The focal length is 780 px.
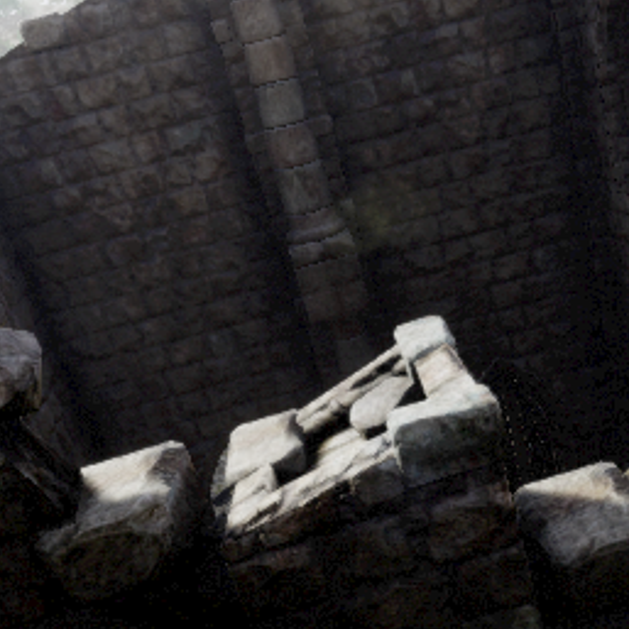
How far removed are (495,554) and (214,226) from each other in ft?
32.8

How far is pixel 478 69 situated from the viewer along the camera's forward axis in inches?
484

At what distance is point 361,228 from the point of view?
13.0 m

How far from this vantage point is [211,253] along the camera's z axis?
13.0 meters

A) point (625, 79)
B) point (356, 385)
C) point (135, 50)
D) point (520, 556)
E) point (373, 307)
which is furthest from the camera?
point (373, 307)

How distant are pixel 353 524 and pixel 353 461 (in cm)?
28

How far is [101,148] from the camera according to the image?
12485 mm

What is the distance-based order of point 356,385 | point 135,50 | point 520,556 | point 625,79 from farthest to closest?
point 135,50 > point 625,79 > point 356,385 > point 520,556

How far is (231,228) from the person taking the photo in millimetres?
12904

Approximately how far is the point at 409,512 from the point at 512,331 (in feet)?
34.5

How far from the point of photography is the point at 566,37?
11.8 m

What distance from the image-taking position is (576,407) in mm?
13903

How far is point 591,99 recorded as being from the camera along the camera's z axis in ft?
38.7

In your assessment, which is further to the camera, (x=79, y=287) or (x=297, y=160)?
(x=79, y=287)

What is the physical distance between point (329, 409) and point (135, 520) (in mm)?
1224

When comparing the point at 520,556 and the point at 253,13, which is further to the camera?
the point at 253,13

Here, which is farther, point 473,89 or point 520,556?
point 473,89

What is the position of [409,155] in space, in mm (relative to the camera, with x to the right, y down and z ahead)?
(1562, -2571, 12643)

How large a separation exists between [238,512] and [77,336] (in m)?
10.3

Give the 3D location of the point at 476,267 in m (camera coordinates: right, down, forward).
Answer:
(2.76, -0.79, 13.15)

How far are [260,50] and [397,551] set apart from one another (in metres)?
9.53

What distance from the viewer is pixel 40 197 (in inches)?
499

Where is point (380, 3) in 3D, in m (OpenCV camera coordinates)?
(1.03, -4.73, 11.99)
